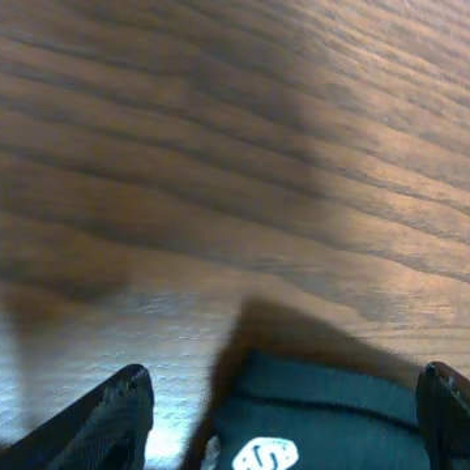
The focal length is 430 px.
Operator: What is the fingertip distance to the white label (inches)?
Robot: 1.9
